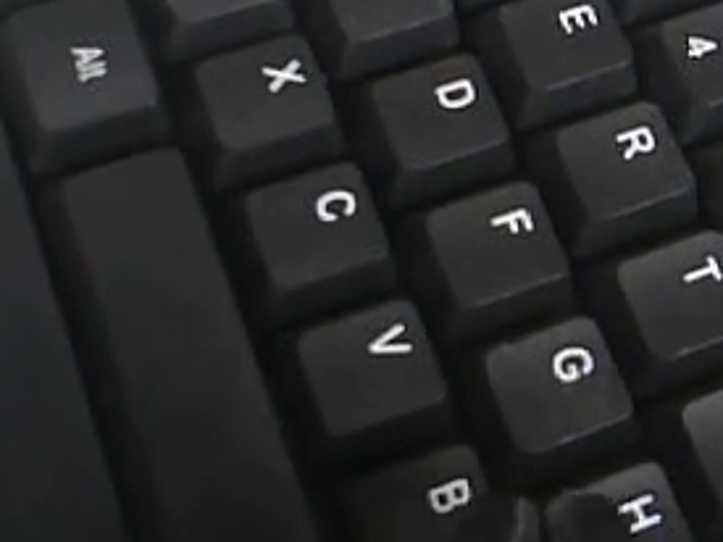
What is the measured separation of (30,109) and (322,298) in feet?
0.140

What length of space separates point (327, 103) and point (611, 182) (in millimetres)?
36

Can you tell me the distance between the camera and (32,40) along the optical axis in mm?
167

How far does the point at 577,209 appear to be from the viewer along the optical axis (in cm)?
15.5

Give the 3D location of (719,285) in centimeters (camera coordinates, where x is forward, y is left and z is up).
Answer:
(15.0, -4.2, -0.2)

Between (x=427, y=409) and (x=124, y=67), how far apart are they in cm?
5.7

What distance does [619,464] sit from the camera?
14.4 centimetres

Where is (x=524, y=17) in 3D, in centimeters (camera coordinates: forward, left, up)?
(16.5, -2.1, 3.2)

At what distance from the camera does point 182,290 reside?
153 millimetres

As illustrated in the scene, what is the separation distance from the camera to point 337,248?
15.4cm

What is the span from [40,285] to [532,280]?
0.057 metres

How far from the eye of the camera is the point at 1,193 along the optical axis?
163mm

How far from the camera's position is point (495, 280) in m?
0.151

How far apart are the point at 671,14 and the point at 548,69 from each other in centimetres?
2.0

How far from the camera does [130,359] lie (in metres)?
0.151

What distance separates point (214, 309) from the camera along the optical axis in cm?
15.2

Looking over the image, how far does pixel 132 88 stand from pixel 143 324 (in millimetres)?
31

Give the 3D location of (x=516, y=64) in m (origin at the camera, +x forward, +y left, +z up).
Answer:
(0.162, -0.019, 0.026)
